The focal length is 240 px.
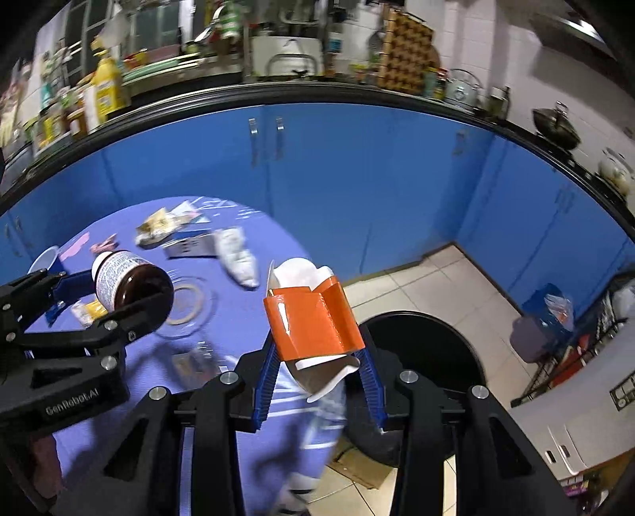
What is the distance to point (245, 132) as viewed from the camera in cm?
45.0

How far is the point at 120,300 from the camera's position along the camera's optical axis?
95mm

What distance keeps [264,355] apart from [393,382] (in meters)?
0.050

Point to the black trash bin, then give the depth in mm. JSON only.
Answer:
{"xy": [432, 357], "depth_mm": 344}

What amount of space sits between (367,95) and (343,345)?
642mm

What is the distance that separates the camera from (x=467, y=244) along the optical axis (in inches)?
47.01

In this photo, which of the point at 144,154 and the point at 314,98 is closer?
the point at 144,154

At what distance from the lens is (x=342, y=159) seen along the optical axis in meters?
0.612

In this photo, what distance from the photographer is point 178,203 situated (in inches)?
15.17

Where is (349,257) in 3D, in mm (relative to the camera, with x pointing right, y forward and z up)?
(120, 922, 45)

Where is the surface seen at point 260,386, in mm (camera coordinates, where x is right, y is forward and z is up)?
(-19, 73, -39)

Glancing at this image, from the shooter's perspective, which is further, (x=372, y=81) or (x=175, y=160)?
(x=372, y=81)

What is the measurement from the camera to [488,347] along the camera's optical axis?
826mm

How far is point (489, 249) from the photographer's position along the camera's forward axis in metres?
1.062

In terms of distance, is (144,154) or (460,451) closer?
(460,451)

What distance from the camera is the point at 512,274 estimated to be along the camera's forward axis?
3.099ft

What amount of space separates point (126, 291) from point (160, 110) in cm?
46.4

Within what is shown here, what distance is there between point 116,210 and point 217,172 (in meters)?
0.266
